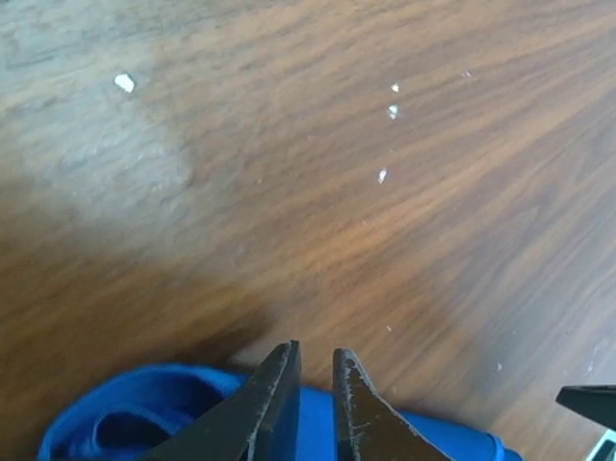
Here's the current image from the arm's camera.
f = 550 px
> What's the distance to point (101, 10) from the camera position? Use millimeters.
Estimated at 105 millimeters.
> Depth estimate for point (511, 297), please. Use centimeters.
Estimated at 27.1 centimeters.
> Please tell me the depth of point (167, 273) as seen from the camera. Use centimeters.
13.1 centimeters.
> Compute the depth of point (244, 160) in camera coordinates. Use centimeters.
I'd estimate 13.6 centimeters.
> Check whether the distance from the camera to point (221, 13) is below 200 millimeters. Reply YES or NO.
YES
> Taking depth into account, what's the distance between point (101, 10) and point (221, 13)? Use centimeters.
About 2.6 centimeters, straight-line.
